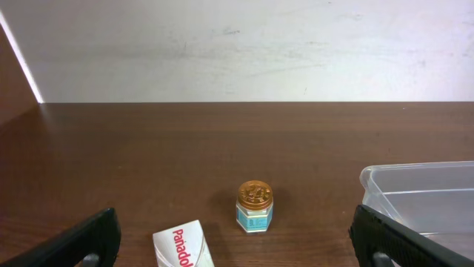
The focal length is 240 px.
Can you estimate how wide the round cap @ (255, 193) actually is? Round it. 0.04 meters.
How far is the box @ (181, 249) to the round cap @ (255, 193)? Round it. 0.09 meters.
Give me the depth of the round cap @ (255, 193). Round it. 0.27 meters.
